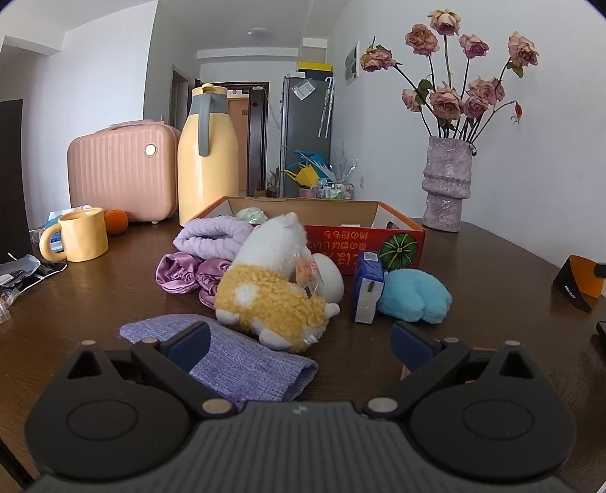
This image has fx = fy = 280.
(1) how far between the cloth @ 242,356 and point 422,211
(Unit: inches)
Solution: Just about 47.5 inches.
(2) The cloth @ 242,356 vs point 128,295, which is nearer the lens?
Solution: Going with the cloth @ 242,356.
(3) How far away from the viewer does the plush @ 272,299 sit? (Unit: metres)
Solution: I'd estimate 0.219 metres.
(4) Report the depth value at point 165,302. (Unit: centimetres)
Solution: I'd say 30.0 centimetres.
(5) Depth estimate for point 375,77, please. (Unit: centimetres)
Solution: It's roughly 161.8 centimetres from the lens.
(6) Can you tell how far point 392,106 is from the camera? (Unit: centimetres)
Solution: Point 392,106 sits about 143.8 centimetres away.
